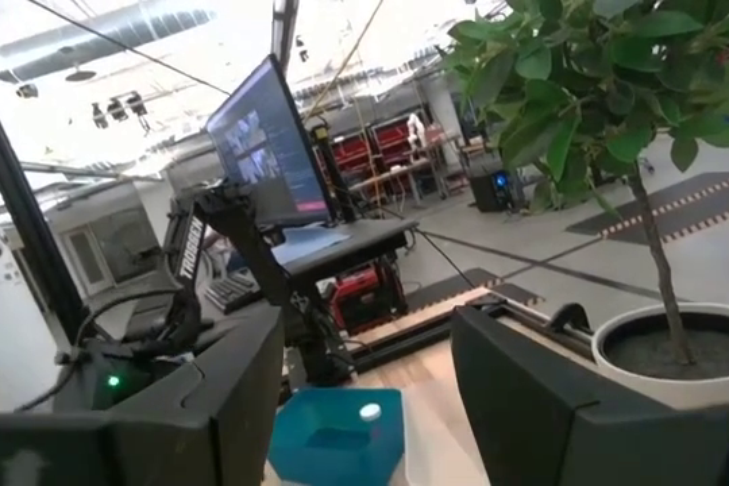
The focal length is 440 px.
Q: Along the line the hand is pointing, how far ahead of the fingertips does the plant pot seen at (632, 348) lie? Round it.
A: 26 cm
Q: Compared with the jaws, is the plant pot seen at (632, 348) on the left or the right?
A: right
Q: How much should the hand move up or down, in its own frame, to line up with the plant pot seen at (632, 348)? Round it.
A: 18 cm down
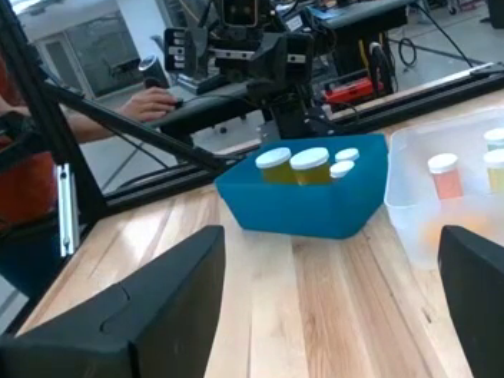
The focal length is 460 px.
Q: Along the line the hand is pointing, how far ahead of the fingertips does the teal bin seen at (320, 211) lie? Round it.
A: 34 cm
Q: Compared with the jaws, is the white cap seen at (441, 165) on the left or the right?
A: right
